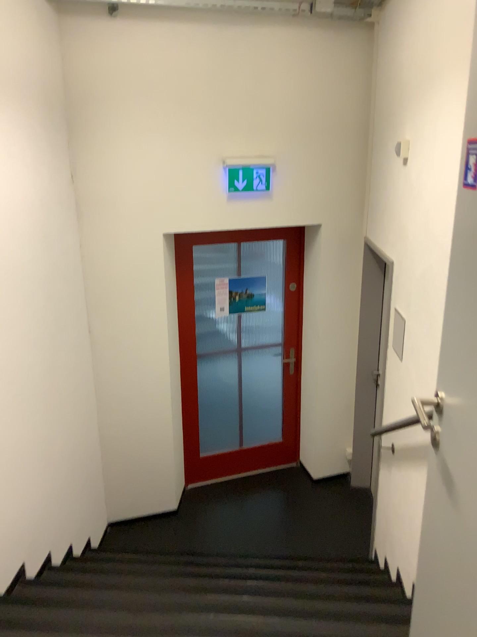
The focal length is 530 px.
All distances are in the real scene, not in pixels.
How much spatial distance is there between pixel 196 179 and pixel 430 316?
1895 mm

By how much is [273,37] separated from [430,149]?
5.56 ft

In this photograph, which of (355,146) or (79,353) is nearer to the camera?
(79,353)

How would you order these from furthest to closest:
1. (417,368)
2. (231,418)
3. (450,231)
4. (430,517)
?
(231,418) → (417,368) → (450,231) → (430,517)

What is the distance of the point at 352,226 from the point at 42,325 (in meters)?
2.29

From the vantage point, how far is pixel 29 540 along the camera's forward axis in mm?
2562

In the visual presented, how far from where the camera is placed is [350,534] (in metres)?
3.63

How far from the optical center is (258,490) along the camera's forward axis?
4250 mm

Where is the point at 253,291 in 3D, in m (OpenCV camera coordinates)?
(0.12, -0.16, 4.09)

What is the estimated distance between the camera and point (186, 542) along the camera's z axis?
11.7 ft

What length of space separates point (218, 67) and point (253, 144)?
507 millimetres

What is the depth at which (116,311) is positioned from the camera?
11.3 feet

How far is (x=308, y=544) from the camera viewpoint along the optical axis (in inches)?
139

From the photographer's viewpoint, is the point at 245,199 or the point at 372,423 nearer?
the point at 245,199

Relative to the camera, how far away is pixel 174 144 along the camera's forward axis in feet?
10.8

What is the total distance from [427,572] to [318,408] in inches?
117

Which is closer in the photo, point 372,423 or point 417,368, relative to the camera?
point 417,368

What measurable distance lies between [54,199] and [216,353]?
1.85 meters

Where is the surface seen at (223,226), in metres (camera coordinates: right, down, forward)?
(-0.09, -0.57, 3.50)

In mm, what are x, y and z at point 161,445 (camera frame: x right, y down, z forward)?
(-557, 979, 3857)

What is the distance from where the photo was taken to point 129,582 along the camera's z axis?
2447mm

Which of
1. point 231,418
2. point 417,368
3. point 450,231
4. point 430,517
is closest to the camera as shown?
point 430,517

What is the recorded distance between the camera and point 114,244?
332cm
